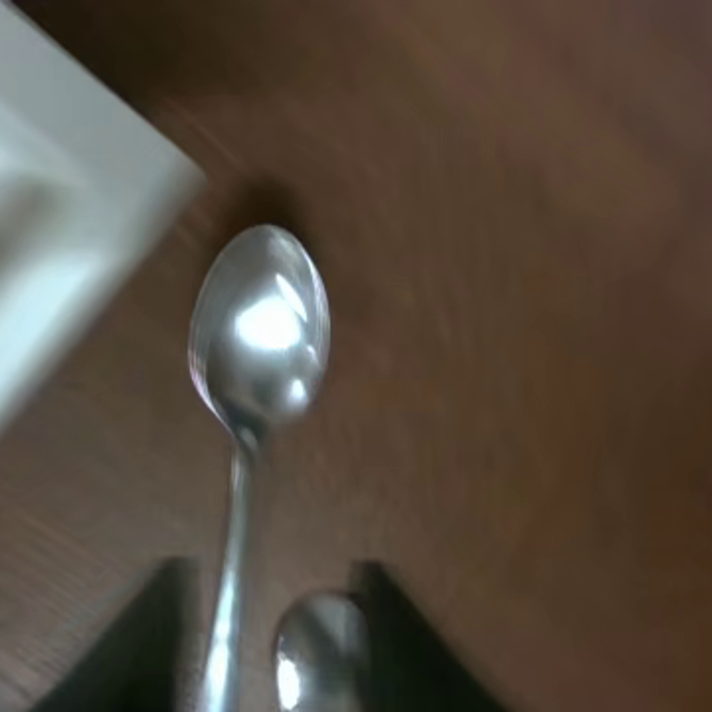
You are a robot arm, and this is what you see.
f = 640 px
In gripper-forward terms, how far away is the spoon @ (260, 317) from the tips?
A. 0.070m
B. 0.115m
B
